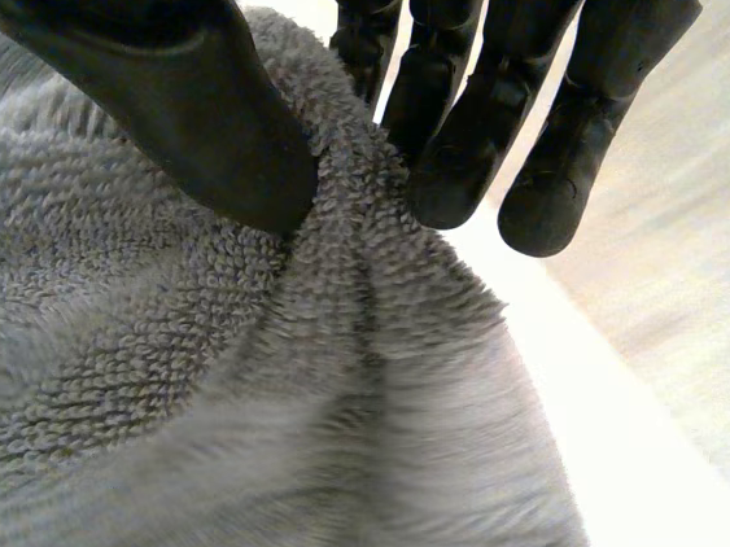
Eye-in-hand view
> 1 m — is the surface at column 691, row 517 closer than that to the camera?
yes
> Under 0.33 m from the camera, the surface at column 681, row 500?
no
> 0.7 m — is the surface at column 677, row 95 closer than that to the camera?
yes
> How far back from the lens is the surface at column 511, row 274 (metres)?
From where the picture was taken, the surface at column 511, row 274 is about 0.568 m away.
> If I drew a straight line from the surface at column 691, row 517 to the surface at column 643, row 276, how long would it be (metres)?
The Euclidean distance from the surface at column 691, row 517 to the surface at column 643, row 276 measures 0.226 m.
